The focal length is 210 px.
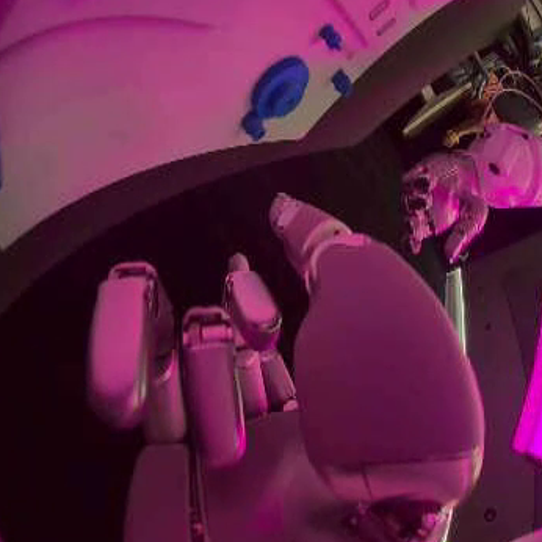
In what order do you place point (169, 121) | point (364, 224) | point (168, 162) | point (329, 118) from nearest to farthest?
point (169, 121), point (168, 162), point (329, 118), point (364, 224)

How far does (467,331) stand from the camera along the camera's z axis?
5.403 ft

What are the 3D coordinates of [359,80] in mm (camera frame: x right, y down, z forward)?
(127, -240, 260)

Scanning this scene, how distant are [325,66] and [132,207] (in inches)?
9.63

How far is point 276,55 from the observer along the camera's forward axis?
0.484 feet

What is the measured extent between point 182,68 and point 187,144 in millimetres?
78

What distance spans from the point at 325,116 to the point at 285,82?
0.666 ft

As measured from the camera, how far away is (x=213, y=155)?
0.806ft

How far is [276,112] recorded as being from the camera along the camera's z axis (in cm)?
19.3

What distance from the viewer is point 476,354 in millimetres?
1387

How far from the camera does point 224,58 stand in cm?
12.4

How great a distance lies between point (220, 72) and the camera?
0.134m

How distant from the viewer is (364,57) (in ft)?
0.660

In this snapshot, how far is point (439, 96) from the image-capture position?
3.176 feet

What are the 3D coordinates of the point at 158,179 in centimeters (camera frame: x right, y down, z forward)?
(-12.2, -7.9, 20.8)

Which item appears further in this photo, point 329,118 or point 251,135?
point 329,118

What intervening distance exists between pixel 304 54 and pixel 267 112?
6.0 cm

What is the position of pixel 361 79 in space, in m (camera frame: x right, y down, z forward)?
(0.129, -0.240, 0.257)

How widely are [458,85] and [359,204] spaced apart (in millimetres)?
996

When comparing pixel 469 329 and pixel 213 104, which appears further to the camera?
pixel 469 329

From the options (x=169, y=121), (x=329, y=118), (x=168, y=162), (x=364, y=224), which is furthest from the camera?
(x=364, y=224)

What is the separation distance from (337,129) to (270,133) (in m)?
0.253

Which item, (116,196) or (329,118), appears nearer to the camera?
(116,196)
